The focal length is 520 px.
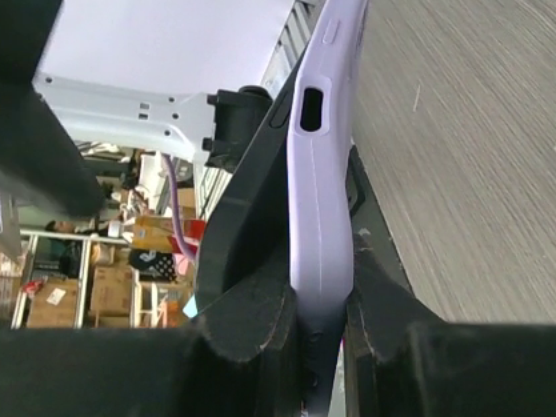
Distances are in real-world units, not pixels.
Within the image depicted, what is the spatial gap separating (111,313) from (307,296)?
4.213m

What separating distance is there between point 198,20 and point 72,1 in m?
0.173

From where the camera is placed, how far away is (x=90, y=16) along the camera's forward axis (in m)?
0.767

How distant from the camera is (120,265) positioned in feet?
14.294

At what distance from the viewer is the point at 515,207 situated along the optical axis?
13.27 inches

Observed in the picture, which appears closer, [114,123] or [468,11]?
[468,11]

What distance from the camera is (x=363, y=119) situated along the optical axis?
1.800 ft

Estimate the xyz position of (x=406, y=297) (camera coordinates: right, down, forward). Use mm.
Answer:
(23, 16, 92)

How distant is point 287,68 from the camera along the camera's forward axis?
30.94 inches

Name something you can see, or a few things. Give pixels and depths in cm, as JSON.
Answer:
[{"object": "lavender phone case", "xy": [322, 145], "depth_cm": 11.4}]

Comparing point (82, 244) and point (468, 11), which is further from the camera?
point (82, 244)

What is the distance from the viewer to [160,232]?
1.029 metres

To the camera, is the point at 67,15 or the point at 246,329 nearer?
the point at 246,329

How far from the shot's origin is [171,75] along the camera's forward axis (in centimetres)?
86.2

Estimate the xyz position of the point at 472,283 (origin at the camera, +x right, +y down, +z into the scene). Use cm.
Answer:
(14.1, 5.4, 36.8)

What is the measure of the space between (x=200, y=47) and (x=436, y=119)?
1.674ft

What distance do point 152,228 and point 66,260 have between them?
3.585m

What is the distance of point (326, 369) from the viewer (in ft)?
0.345
